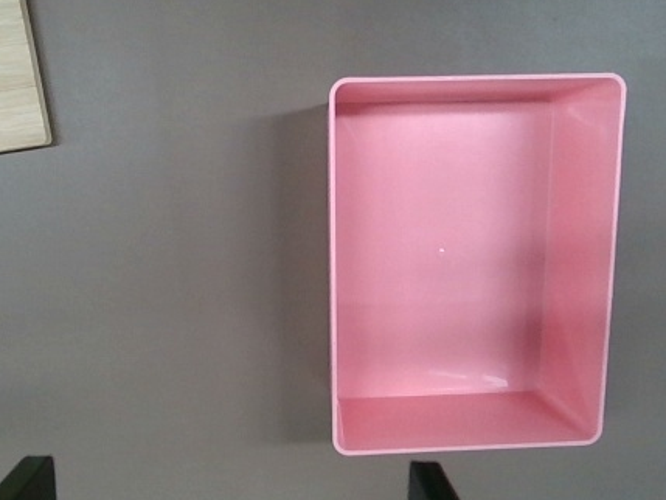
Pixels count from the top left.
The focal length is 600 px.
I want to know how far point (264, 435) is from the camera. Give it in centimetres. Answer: About 62.3cm.
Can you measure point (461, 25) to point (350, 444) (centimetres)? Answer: About 40.4cm.
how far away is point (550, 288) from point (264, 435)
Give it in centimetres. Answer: About 32.9cm.
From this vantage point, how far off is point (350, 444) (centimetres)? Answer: About 53.8cm.
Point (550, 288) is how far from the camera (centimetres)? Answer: About 62.8cm.
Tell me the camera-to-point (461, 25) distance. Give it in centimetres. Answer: About 58.4cm.
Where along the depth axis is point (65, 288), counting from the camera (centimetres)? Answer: About 57.4cm.
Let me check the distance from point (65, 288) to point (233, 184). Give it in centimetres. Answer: About 19.6cm.
